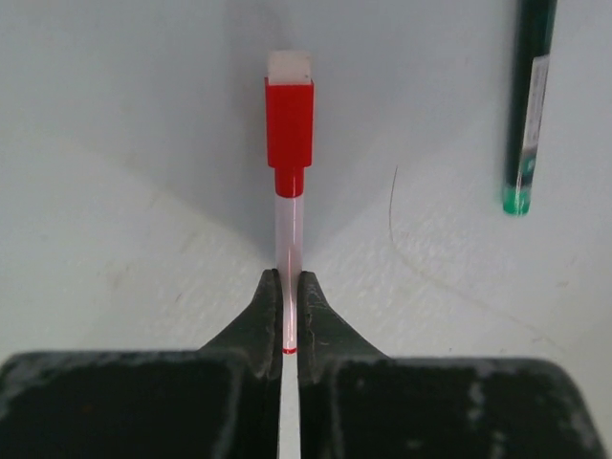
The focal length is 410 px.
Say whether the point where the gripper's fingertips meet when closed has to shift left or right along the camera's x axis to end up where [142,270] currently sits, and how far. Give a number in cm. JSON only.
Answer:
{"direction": "left", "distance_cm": 5.4}

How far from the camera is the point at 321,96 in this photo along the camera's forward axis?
0.129 meters

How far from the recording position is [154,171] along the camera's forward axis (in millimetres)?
130

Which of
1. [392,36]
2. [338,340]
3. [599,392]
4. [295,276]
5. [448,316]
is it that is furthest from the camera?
[599,392]

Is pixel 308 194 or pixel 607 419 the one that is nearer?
pixel 308 194

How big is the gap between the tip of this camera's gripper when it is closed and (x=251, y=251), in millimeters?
19

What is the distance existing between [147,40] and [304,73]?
4.4 centimetres

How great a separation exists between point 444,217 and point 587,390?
0.610 feet

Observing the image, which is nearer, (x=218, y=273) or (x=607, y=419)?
(x=218, y=273)

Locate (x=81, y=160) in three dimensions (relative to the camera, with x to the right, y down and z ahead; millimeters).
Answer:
(-69, -21, 124)

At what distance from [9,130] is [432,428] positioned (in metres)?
0.134

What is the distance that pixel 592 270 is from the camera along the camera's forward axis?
0.199m

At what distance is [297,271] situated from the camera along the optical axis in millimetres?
147

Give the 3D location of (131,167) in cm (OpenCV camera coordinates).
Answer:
(-5.5, -1.9, 12.8)

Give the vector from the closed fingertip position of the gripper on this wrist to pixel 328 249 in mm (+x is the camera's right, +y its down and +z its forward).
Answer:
(14, -10, 11)

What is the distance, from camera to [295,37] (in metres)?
0.118

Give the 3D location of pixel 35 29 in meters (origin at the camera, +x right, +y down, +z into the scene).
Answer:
(-0.070, -0.052, 0.104)

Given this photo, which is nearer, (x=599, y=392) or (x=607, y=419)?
(x=599, y=392)

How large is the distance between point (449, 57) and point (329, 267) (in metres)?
0.085

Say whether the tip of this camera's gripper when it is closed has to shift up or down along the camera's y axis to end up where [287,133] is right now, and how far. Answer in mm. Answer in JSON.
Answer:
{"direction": "up", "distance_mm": 45}

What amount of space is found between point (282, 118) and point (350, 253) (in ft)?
0.224

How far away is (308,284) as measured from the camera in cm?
12.5

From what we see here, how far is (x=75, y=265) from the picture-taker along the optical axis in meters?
0.141

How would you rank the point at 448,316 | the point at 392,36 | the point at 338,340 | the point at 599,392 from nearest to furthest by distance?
the point at 338,340 → the point at 392,36 → the point at 448,316 → the point at 599,392

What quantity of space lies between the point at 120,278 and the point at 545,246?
0.178 meters

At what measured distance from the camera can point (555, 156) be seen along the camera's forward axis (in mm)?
159

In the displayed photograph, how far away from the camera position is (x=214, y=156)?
0.132 m
